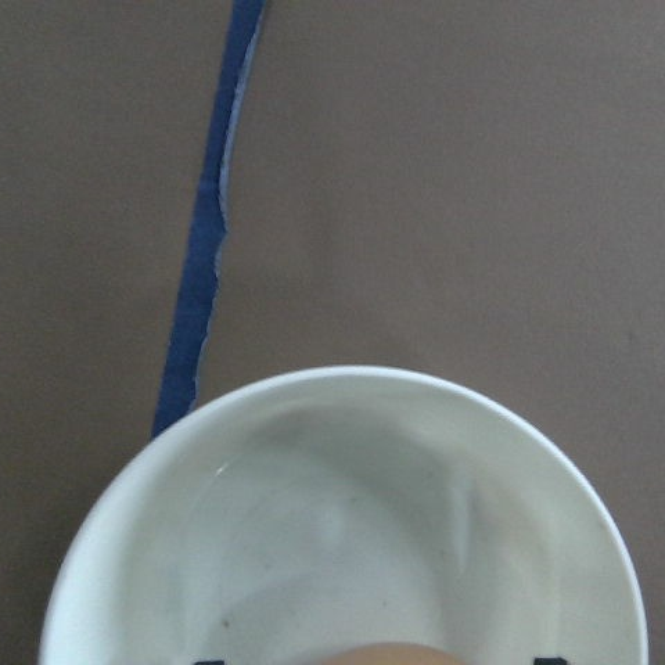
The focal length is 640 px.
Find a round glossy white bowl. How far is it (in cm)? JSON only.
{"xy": [327, 511], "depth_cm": 17.0}
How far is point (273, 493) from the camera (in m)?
0.168
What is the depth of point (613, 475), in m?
0.182
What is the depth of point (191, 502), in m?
0.162
